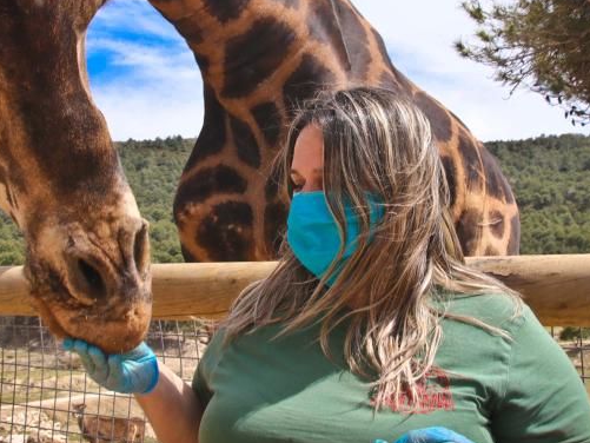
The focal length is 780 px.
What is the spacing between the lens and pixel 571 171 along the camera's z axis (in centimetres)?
2704

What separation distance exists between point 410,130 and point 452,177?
216cm

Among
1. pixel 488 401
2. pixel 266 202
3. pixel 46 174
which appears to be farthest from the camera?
pixel 266 202

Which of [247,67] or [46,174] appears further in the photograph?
[247,67]

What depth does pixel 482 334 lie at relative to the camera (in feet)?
3.99

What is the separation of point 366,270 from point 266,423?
0.28 m

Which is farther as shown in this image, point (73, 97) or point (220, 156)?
point (220, 156)

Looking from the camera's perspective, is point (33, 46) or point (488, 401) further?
point (33, 46)

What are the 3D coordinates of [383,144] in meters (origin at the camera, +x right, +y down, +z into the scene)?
(0.15, -0.13, 1.29)

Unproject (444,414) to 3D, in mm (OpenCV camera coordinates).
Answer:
(213, 273, 1138)

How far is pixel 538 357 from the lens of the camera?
1190mm

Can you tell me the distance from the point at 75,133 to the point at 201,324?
1376mm

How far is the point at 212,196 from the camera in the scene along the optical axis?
3185 millimetres

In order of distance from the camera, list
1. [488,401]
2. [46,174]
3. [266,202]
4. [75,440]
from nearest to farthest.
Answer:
[488,401] < [46,174] < [266,202] < [75,440]

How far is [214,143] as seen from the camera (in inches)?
128

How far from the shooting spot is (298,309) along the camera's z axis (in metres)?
1.37

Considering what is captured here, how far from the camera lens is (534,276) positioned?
5.35 ft

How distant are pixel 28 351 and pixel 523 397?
2134mm

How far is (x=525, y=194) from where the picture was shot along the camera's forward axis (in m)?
25.0

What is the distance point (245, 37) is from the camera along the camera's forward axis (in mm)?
3112

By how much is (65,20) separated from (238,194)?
1.71 meters

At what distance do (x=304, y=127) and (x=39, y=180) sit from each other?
487mm

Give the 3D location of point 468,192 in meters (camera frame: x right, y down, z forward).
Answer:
(0.78, -0.13, 3.53)
